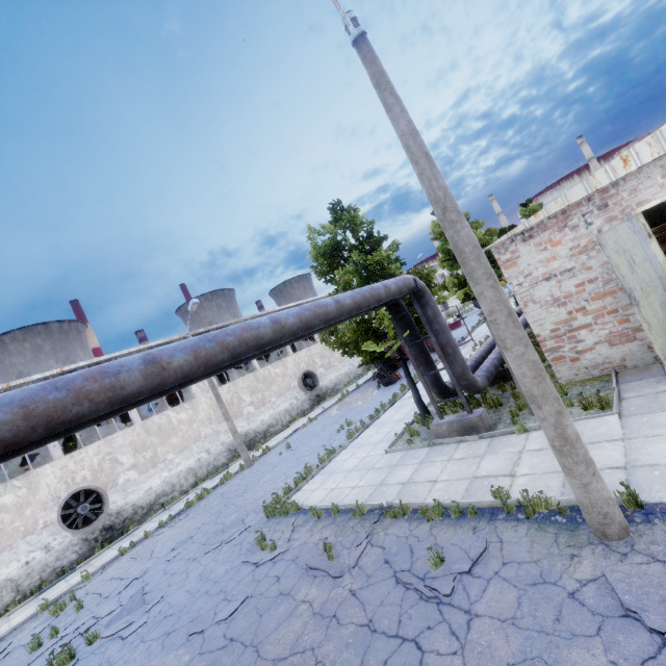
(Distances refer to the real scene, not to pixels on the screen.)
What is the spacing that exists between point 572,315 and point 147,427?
75.8 feet

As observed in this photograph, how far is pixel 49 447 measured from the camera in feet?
58.9

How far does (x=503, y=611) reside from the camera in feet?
15.1

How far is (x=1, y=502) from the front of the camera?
16.0m

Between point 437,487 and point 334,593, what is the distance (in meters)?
3.43

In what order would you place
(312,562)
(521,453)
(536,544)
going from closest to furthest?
(536,544), (312,562), (521,453)

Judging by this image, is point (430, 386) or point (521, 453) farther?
point (430, 386)

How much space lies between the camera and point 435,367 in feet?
37.4

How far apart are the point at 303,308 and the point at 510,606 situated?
565 cm

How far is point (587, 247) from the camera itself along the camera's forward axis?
9500mm

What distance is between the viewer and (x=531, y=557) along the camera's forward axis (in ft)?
17.1

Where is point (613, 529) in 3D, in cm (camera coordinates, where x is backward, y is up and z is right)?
(-481, -283, 405)

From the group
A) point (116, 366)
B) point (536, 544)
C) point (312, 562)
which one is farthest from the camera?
point (312, 562)

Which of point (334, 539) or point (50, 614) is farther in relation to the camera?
point (50, 614)

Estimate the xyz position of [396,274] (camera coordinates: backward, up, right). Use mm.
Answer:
(-12227, 2159, 2350)

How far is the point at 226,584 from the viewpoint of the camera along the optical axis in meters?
8.67

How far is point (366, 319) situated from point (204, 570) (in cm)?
933

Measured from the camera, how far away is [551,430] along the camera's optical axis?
4.95 meters

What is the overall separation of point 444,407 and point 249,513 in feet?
28.2

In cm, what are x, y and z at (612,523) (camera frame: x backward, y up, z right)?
(-481, -276, 404)

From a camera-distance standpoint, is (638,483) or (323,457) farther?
(323,457)

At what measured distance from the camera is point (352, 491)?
10.4m

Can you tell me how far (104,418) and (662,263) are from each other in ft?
41.0
